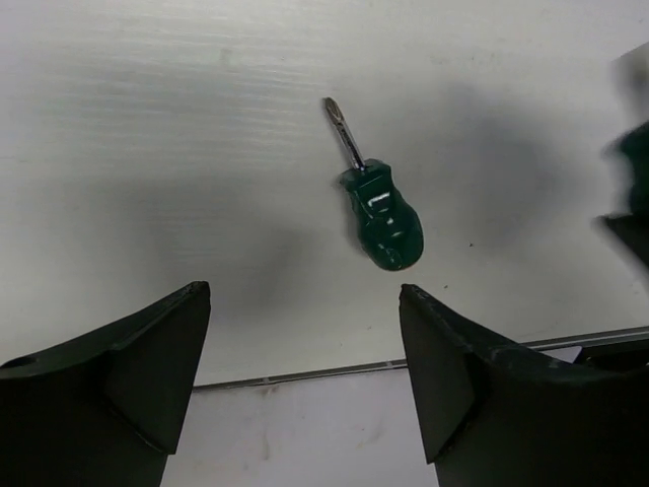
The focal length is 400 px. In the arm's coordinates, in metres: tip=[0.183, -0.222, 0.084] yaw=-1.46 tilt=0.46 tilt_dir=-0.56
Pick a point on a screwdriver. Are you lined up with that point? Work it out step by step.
Screwdriver: pixel (390, 233)
Going straight down, the gripper lands at: (265, 209)
Offset right in the picture: about 0.059 m
Offset up in the picture: about -0.008 m
Picture right, in the arm's axes = (cos(yaw), sin(yaw)) = (cos(-1.46), sin(-1.46)) = (0.111, -0.994)
Picture up, in the arm's axes = (-sin(yaw), cos(yaw)) = (0.994, 0.111)
Move = offset right * picture right + offset up * picture up = 0.059 * (0.111, -0.994) + (-0.008) * (0.994, 0.111) = (-0.001, -0.060) m
Target = tip + move = (0.183, -0.222) + (-0.001, -0.060) = (0.182, -0.282) m
Distance to move = sqrt((-0.001)^2 + (-0.060)^2) = 0.060 m
Lined up (within 0.02 m)? 0.060 >= 0.02, so no
